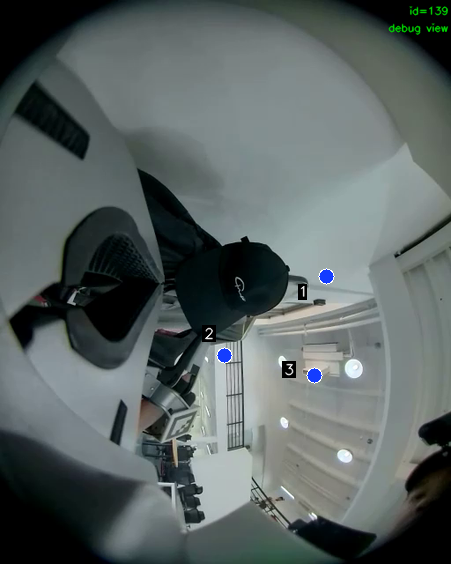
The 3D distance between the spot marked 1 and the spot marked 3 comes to 3.87m.
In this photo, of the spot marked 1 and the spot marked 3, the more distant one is the spot marked 3.
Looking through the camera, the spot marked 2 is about 5.32m away.
